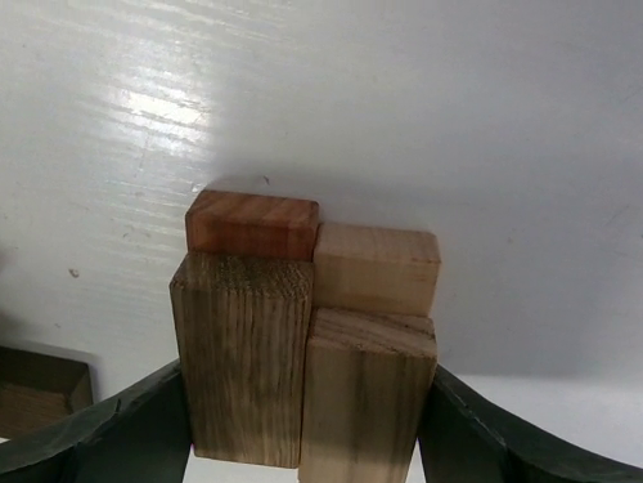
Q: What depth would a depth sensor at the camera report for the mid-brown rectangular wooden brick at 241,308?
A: Around 11.2 centimeters
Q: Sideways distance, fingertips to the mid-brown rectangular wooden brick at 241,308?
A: 1.3 centimeters to the left
